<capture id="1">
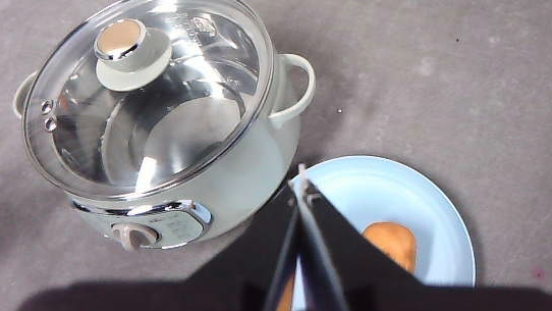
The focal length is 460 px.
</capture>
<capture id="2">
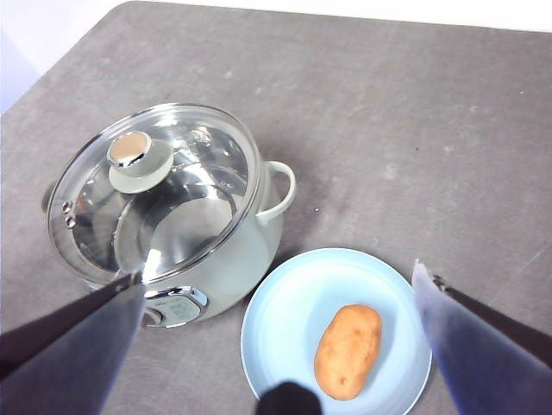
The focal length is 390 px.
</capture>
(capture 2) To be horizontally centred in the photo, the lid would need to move right.
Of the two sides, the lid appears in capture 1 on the left.
